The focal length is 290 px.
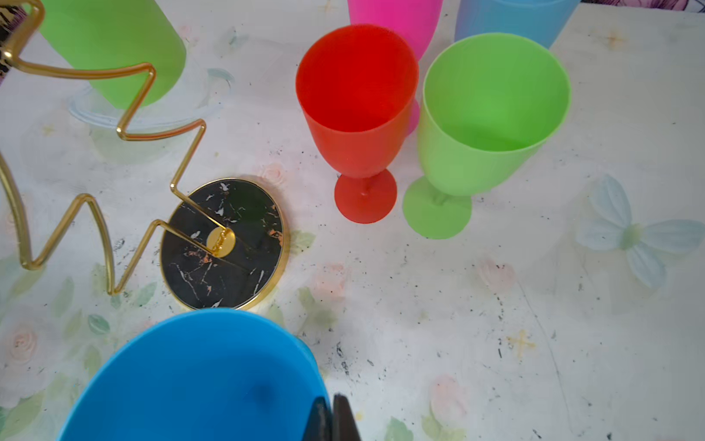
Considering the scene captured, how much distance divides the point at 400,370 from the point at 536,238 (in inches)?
7.72

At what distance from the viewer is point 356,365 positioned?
0.294 meters

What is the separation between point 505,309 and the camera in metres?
0.304

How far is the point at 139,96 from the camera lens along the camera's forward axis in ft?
0.646

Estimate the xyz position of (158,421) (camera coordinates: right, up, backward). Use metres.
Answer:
(-0.072, -0.070, -0.097)

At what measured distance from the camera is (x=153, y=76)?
20.2 centimetres

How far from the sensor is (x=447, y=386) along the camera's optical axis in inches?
11.16

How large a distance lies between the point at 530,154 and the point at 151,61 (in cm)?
27.2

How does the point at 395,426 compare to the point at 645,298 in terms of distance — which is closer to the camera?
the point at 395,426

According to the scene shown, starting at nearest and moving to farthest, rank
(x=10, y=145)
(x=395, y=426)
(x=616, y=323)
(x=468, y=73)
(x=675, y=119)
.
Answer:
(x=468, y=73), (x=395, y=426), (x=616, y=323), (x=675, y=119), (x=10, y=145)

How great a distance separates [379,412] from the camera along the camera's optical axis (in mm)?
278

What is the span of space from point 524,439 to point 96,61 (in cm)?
45.4

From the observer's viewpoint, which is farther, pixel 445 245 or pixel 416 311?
pixel 445 245

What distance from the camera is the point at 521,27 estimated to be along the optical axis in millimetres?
224

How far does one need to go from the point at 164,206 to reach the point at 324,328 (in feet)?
0.865

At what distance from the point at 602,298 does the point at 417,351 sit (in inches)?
7.43

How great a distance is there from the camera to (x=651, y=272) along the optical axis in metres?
0.309

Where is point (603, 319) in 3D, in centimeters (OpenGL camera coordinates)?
(24.2, -9.2, -29.7)

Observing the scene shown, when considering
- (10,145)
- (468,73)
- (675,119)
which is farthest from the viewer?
(10,145)

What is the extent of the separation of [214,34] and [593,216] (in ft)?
1.842

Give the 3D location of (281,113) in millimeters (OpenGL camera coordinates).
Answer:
(-100, 136, -407)

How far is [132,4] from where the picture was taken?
0.670ft
